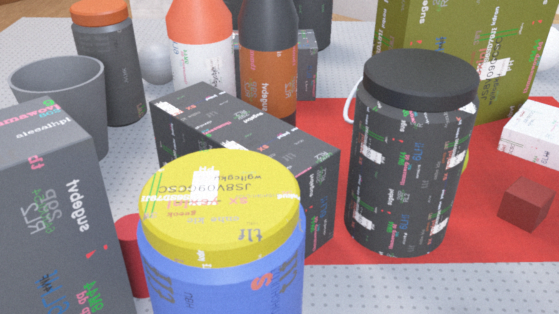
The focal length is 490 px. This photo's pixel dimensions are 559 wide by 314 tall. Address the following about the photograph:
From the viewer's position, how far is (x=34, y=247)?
261mm

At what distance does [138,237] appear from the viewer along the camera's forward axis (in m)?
0.241

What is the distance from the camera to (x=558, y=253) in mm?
405

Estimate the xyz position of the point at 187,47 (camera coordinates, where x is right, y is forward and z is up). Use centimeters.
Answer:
(-9.4, 49.7, 11.3)

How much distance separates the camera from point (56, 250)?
27.1 centimetres

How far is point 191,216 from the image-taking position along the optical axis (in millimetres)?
225

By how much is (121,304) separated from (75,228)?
0.253ft

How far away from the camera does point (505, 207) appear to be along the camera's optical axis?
1.417 feet

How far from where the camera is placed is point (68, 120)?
269mm

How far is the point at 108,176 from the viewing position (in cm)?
49.3

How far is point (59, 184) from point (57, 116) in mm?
42

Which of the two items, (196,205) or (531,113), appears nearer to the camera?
(196,205)

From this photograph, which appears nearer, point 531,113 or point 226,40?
point 226,40

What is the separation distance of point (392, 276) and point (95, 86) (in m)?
0.323

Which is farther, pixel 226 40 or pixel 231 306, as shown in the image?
pixel 226 40

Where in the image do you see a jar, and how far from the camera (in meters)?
(223, 235), 0.215 meters

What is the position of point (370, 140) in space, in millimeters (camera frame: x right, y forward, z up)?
(65, 350, 12)

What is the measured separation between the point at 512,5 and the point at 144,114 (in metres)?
0.424

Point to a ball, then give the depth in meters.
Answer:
[156, 63], 0.629 meters
